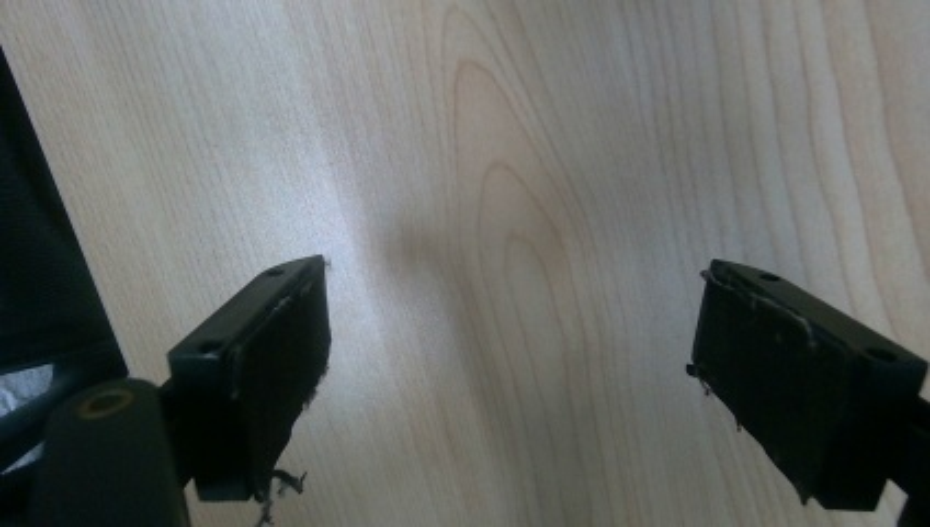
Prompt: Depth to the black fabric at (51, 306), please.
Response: 8.9 inches

